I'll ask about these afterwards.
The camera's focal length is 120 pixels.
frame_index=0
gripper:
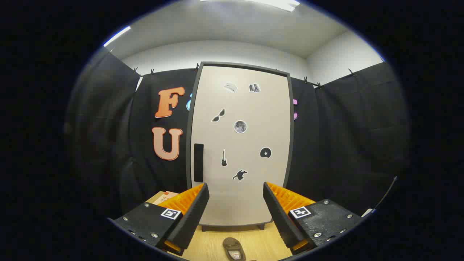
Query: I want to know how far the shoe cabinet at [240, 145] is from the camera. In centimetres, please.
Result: 38.2 centimetres
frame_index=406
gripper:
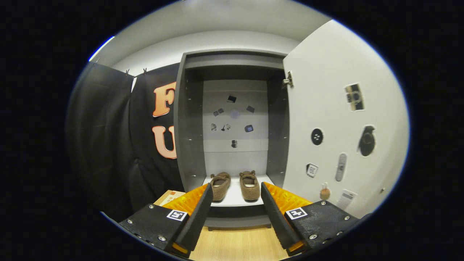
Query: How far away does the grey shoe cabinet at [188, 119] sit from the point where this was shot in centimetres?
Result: 36.3 centimetres
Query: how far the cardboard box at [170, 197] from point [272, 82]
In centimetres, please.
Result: 93.8 centimetres
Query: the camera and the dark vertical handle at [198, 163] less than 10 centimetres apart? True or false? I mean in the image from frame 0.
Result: false
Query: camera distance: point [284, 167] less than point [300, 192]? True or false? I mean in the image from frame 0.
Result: true
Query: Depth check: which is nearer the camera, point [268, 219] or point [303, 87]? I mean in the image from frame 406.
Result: point [303, 87]
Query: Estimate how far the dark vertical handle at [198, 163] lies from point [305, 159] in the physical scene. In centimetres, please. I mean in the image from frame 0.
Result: 100.2 centimetres
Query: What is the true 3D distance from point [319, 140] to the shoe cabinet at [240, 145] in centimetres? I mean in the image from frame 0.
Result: 86.6 centimetres
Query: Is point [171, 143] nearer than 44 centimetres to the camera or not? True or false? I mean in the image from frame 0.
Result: false
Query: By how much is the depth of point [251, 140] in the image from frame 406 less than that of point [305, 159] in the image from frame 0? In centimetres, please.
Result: 36.1 centimetres
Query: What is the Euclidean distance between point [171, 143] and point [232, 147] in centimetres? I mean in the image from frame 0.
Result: 68.2 centimetres
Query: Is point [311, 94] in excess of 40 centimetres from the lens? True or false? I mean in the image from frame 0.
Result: true
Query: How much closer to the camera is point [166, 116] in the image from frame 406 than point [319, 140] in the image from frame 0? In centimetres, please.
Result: 14.6 centimetres
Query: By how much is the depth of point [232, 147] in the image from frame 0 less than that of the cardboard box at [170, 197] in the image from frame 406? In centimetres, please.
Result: 18.9 centimetres
